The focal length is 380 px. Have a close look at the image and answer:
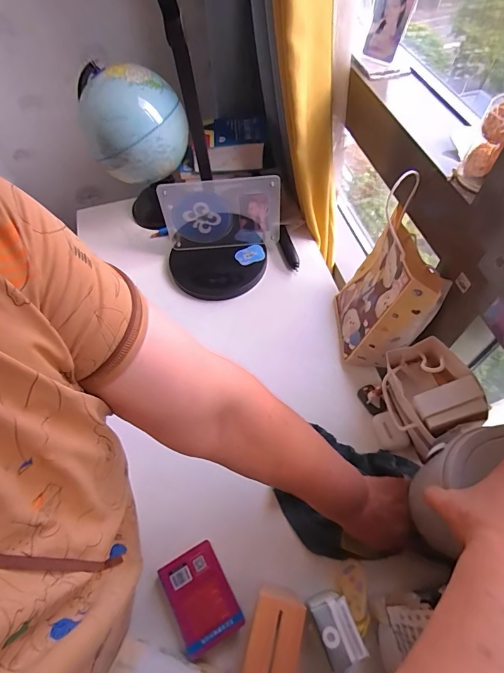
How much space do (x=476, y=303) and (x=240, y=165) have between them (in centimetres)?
55.3

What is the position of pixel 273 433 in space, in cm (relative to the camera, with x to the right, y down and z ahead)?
(2.2, 9.7, 38.2)

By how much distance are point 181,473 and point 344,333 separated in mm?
363

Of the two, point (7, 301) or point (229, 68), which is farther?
point (229, 68)

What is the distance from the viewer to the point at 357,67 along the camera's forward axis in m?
0.61

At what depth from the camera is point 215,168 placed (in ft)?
2.62

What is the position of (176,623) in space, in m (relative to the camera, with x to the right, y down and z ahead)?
(-0.098, 0.370, 0.488)

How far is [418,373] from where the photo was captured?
1.682ft

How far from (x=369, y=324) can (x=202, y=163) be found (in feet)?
1.32

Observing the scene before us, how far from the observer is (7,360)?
0.694ft

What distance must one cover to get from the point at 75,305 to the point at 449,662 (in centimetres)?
30.5

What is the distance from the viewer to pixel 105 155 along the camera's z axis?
69.0cm

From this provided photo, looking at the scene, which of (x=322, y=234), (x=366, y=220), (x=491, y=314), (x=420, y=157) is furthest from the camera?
(x=366, y=220)

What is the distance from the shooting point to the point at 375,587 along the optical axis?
48.8cm

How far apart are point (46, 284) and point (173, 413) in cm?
15.4

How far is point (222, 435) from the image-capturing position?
368mm

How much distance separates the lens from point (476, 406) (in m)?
0.42

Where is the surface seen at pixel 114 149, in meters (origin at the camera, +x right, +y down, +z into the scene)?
(-0.242, -0.329, 0.668)

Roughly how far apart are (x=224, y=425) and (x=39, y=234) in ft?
0.72

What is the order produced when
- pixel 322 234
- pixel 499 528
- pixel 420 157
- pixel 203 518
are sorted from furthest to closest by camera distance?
pixel 322 234
pixel 203 518
pixel 420 157
pixel 499 528

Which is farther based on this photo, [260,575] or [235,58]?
[235,58]

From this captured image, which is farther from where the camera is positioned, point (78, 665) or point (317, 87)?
point (317, 87)

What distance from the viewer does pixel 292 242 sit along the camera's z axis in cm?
81.9
